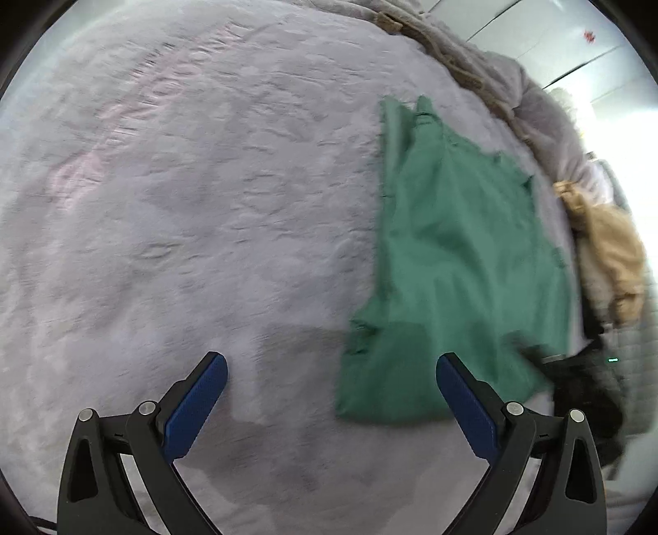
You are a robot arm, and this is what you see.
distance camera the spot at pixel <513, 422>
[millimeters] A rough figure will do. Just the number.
56

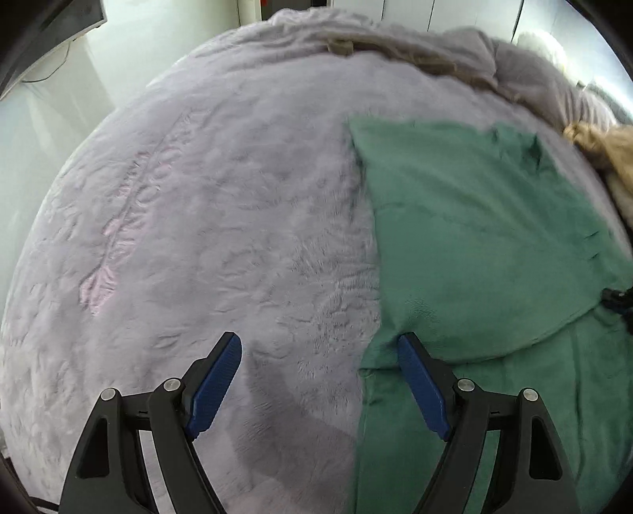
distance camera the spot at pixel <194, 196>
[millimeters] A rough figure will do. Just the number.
184

